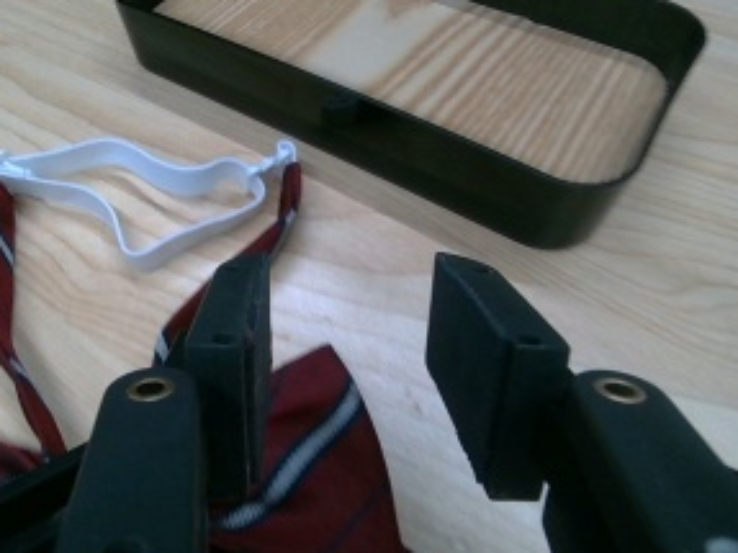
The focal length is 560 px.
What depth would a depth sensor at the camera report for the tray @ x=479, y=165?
about 164mm
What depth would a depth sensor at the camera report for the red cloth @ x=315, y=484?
about 126mm
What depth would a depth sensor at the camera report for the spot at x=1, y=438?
about 139mm
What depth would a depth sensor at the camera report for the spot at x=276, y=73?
about 183mm
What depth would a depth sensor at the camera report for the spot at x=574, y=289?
about 173mm
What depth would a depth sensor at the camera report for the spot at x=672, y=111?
about 216mm
